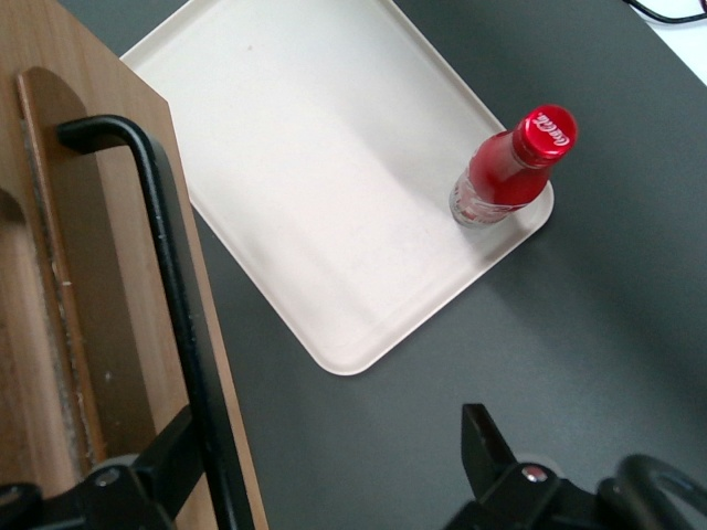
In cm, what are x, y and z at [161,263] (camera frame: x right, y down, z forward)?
(-5.8, -0.1, 12.4)

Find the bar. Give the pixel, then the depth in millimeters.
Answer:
(177, 299), 123 millimeters

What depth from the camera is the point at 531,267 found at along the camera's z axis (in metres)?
0.398

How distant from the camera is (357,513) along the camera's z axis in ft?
1.301

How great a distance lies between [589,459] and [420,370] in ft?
0.571

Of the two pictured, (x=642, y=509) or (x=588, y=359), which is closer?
(x=642, y=509)

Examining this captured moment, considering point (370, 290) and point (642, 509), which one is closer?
point (642, 509)

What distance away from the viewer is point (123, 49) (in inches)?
16.95

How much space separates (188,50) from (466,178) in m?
0.315

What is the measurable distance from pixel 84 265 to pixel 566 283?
0.383m

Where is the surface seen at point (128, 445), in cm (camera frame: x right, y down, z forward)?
(-7.5, 5.9, 13.8)

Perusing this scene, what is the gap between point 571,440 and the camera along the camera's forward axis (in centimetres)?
38.9

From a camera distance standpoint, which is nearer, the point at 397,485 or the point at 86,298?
the point at 86,298

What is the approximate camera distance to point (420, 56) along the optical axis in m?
0.412

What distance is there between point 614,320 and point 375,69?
1.082 feet

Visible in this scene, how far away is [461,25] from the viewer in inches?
16.18

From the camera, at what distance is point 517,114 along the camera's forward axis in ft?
1.327

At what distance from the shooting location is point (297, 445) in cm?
40.2
